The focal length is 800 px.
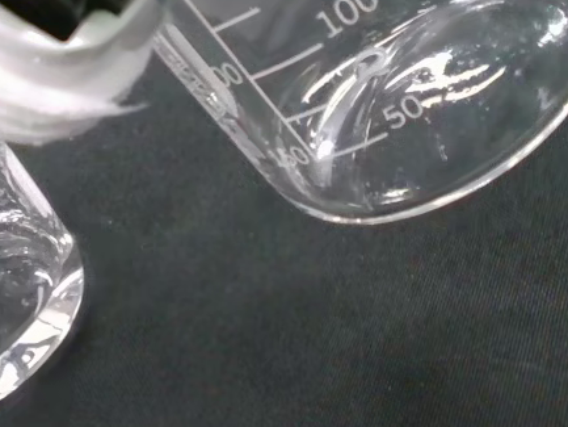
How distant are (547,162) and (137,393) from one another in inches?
4.41

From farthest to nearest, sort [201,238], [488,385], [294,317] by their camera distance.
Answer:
[201,238]
[294,317]
[488,385]

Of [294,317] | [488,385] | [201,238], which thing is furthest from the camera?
[201,238]

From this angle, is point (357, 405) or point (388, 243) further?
point (388, 243)

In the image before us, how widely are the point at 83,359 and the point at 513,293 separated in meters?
0.100

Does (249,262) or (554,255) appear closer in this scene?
(554,255)

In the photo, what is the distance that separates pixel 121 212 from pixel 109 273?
0.93 inches

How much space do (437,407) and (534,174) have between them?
2.66 inches

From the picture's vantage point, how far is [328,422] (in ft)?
0.536

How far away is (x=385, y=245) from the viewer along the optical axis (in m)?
0.193

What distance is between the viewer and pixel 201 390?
0.177 meters

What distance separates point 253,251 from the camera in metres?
0.203

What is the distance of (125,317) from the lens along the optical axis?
0.198m

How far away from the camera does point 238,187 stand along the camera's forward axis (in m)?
0.222

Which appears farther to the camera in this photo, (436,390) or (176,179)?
(176,179)

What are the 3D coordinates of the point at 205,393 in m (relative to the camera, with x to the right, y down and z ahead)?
(-0.017, 0.040, 0.176)

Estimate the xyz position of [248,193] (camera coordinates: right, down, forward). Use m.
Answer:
(-0.010, -0.005, 0.219)

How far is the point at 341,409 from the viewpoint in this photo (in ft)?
0.541

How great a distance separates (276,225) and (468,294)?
0.176 feet

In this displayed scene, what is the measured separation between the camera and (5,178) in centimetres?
20.2

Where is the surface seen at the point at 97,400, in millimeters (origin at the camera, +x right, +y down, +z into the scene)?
(-43, 43, 182)

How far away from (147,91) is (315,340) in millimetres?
125

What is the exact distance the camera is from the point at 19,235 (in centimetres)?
21.5
